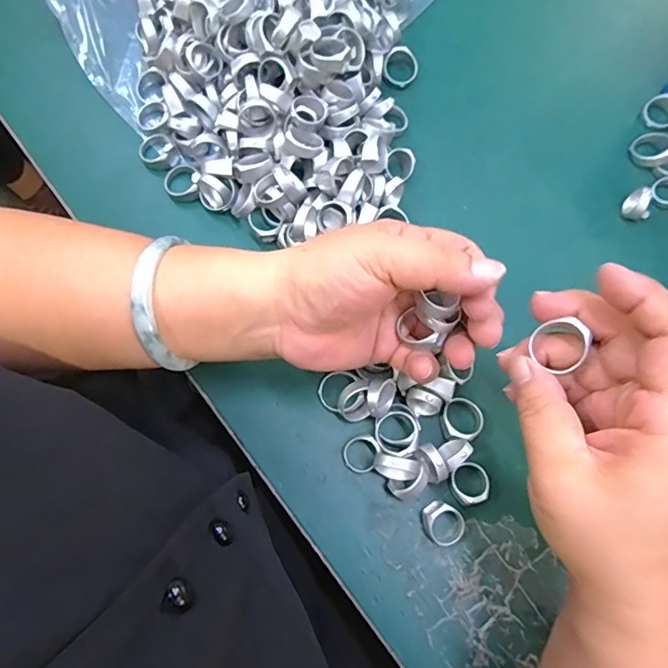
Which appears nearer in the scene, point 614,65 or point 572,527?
point 572,527

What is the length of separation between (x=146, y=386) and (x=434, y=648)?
0.737ft

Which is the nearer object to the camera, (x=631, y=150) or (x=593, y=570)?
(x=593, y=570)

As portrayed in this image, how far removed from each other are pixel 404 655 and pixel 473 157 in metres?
0.321

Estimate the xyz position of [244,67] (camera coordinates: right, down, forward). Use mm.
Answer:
(-58, -174, 325)

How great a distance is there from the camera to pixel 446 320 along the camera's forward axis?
0.246 meters

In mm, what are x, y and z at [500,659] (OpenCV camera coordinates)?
(90, 175, 273)

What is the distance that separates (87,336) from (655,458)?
24.7 centimetres

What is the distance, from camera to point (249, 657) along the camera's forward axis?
0.181 m

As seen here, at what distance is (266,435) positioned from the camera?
30.1cm

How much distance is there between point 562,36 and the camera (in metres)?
0.398

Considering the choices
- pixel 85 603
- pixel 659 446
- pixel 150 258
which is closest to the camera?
pixel 85 603

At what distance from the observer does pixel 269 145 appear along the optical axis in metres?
0.331

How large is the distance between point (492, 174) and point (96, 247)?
0.877 ft

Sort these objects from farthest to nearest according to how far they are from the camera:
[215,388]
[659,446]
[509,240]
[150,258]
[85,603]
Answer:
[509,240], [215,388], [150,258], [659,446], [85,603]

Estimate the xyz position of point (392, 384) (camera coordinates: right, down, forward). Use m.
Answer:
(0.035, 0.030, 0.299)

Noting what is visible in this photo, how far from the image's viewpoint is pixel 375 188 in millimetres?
328

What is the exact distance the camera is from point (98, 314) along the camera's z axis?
23.9 cm

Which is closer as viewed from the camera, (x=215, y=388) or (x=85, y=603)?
(x=85, y=603)

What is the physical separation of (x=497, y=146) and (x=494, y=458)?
0.222m

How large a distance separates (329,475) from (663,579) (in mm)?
165

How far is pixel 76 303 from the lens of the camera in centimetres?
23.5

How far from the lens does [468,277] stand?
0.210 meters
